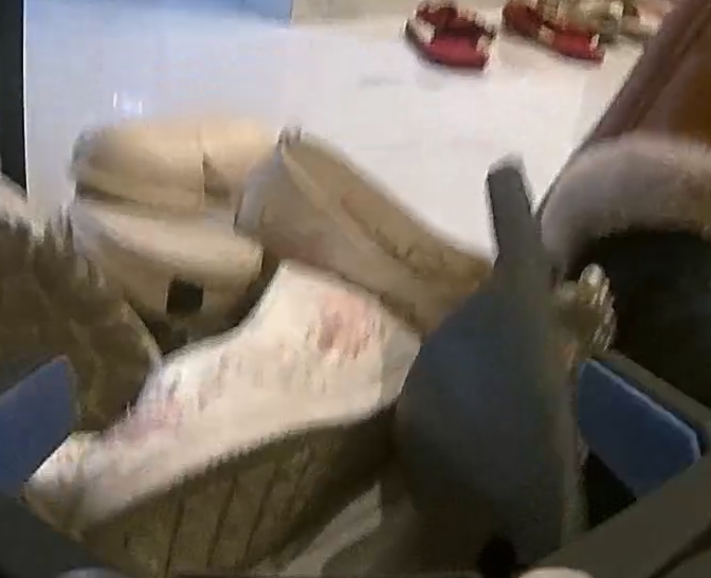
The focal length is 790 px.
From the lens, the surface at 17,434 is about 10.5 centimetres away.
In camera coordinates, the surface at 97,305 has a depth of 34.8 centimetres.
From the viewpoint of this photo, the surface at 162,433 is 26.2 centimetres away.
